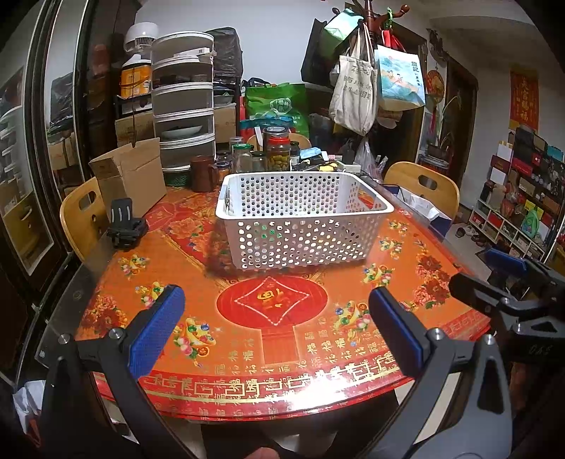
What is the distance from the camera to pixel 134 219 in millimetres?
495

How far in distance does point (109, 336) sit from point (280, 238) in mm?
291

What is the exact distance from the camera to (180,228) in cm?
51.0

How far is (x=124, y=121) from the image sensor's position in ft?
2.952

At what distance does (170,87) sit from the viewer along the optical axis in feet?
1.819

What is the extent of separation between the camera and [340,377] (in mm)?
221

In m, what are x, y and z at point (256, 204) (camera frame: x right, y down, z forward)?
(-0.049, -0.047, 0.521)

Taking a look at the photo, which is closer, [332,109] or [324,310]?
[324,310]

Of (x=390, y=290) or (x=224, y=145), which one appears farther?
(x=224, y=145)

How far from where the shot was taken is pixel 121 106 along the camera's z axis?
90.1 centimetres

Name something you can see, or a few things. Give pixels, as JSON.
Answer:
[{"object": "white basket", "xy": [303, 215]}]

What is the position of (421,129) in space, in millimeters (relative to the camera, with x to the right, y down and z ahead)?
(1619, -1056, 1873)

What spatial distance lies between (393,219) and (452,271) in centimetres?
24.6

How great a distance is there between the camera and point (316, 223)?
0.332 metres

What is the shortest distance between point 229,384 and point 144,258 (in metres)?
0.319

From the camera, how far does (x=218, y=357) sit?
9.69 inches

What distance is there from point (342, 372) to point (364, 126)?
1.040 meters

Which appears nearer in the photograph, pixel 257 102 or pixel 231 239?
pixel 231 239
